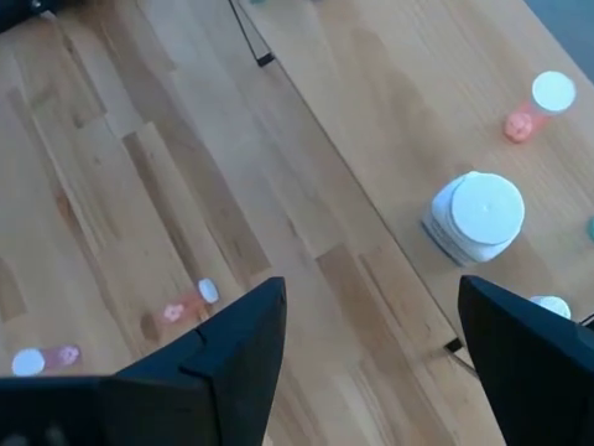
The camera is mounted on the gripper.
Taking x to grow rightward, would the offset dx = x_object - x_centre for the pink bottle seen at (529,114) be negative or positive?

positive

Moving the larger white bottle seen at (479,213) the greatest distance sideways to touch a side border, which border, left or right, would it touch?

left

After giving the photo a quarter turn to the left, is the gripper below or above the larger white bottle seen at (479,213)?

below

